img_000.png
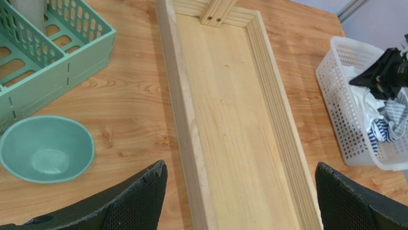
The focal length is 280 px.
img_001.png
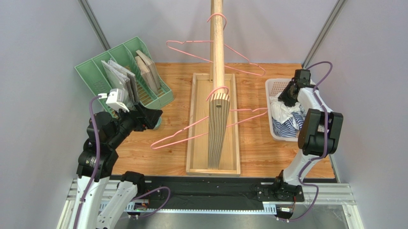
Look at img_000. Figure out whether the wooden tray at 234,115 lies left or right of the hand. That's left.
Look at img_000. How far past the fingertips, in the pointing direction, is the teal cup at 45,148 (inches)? Roughly 5.4 in.
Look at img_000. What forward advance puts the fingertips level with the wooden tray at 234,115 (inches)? Roughly 12.1 in ahead of the tips.
